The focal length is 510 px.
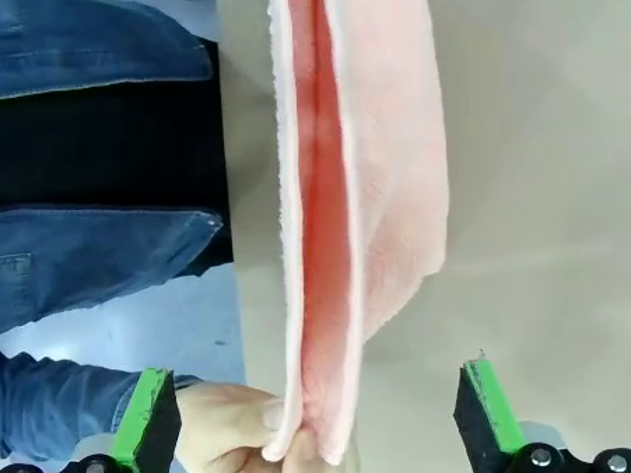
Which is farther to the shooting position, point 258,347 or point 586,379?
point 258,347

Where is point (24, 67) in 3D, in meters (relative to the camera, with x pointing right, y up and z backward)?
(-0.296, 0.171, -0.438)

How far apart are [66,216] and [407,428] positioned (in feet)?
1.73

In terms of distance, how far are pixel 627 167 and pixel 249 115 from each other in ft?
1.66

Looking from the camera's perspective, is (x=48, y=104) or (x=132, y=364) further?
(x=132, y=364)

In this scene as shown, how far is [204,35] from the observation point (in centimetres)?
175.5

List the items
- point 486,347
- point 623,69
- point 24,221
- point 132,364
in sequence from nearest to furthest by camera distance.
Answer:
1. point 24,221
2. point 623,69
3. point 486,347
4. point 132,364

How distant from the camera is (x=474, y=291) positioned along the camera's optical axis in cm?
61.5

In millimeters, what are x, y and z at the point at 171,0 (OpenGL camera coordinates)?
(-569, 927, -1798)

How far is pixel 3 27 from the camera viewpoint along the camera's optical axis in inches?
16.40

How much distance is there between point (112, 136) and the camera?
53.9cm

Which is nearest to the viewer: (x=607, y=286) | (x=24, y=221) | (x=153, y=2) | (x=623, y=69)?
(x=24, y=221)

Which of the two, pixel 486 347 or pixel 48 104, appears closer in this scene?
pixel 48 104

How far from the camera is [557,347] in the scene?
57.9 cm

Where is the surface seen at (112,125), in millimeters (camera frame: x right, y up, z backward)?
(-231, 127, -539)

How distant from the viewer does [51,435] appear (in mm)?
444

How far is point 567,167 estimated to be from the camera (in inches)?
21.47

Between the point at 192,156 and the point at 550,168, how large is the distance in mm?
457

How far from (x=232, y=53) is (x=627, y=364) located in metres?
0.69

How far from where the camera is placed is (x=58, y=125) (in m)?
0.48

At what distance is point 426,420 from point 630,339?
0.30 meters

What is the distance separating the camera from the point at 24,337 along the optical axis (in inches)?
98.83
